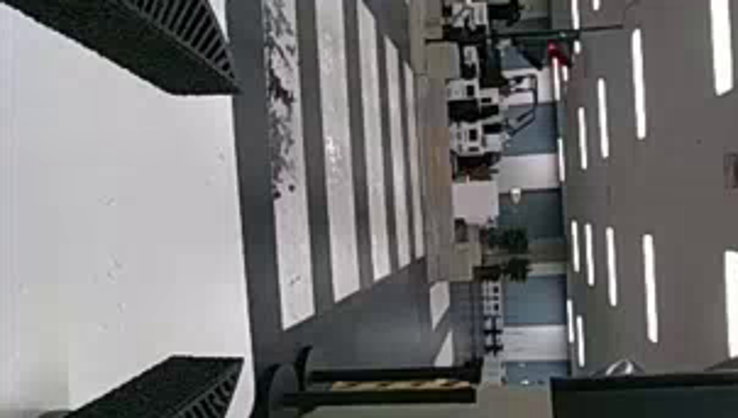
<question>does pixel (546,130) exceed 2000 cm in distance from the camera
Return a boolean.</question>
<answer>false</answer>
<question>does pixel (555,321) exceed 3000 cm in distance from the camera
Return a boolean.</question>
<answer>false</answer>
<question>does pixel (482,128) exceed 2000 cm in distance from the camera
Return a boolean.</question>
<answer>false</answer>
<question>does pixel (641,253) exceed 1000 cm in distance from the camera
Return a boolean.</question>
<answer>false</answer>
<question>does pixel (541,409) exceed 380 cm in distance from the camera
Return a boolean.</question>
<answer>false</answer>
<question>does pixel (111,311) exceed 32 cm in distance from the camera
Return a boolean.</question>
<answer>true</answer>
